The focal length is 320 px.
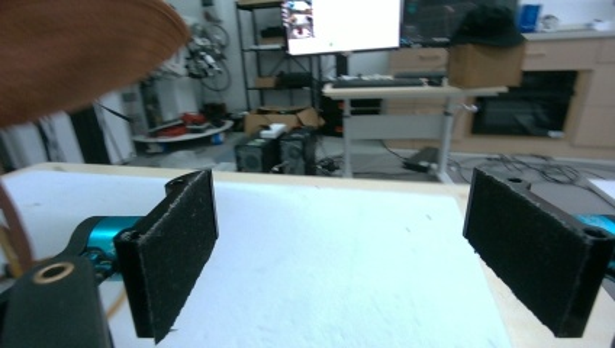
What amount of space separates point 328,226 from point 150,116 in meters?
3.098

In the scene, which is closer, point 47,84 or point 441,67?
point 47,84

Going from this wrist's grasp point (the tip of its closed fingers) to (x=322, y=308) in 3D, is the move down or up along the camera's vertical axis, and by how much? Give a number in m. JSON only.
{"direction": "down", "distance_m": 0.109}

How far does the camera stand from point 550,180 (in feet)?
6.683

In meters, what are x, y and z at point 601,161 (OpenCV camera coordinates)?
(2.124, -0.086, 2.264)

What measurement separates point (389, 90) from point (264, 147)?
2.330 ft

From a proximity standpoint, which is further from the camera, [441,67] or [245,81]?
[245,81]

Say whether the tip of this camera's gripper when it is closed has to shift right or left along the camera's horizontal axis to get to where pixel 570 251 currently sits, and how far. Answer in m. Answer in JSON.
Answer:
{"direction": "right", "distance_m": 0.046}

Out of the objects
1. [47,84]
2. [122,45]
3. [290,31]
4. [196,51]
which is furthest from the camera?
[196,51]

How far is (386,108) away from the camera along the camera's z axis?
102.31 inches

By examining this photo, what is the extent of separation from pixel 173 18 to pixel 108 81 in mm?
72

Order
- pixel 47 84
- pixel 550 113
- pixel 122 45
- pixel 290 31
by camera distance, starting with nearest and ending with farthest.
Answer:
pixel 47 84
pixel 122 45
pixel 290 31
pixel 550 113

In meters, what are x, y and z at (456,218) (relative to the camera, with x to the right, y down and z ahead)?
(0.187, 0.056, 0.394)

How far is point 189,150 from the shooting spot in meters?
2.940

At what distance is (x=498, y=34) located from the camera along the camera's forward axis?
1300 millimetres

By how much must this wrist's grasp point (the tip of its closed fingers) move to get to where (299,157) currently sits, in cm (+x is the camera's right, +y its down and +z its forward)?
(-5.4, -10.1, 173.0)

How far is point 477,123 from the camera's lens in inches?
98.81

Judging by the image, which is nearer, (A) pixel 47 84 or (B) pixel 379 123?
(A) pixel 47 84

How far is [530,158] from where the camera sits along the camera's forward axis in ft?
7.838

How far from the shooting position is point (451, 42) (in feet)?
4.583

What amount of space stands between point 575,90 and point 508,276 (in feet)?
9.411

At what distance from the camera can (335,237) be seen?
368 millimetres

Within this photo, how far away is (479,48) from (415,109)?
3.963 feet

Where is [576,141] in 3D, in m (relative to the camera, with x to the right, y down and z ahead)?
(1.961, -0.235, 2.278)

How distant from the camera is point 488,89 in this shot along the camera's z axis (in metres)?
1.363

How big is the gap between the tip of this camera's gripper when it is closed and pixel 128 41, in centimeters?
17.3

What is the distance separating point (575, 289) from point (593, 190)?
2444 millimetres
